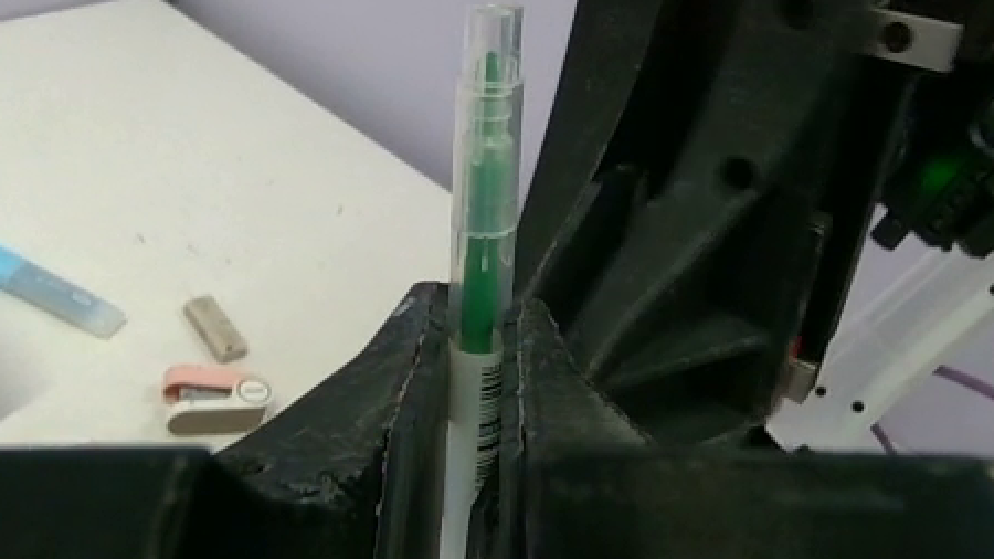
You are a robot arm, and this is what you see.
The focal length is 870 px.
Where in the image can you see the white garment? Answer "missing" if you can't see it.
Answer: missing
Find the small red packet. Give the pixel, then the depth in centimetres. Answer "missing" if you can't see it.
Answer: missing
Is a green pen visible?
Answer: yep
